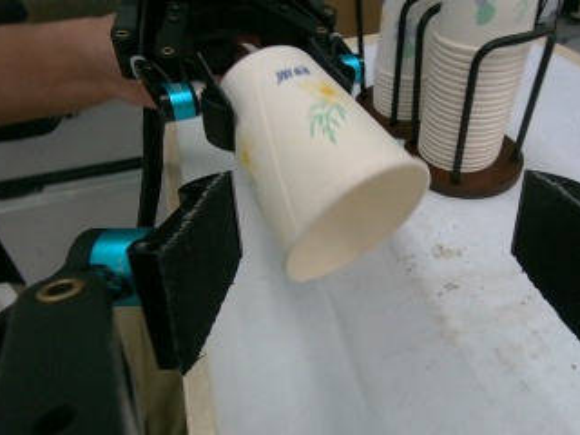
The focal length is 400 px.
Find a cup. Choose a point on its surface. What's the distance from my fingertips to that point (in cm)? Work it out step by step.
Where the fingertips would meet: at (376, 240), depth ≈ 11.2 cm
Cup: at (339, 183), depth ≈ 12.8 cm
Forward = object depth - fingertip depth = 12.8 - 11.2 = 1.6 cm
Right of the fingertips ≈ -1.1 cm
Down from the fingertips ≈ -1.7 cm
Straight-line distance = sqrt(forward^2 + right^2 + down^2) = sqrt(1.6^2 + (-1.1)^2 + (-1.7)^2) = 2.6 cm
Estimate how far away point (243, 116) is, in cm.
15.8
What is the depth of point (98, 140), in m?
1.491
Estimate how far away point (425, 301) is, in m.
0.260
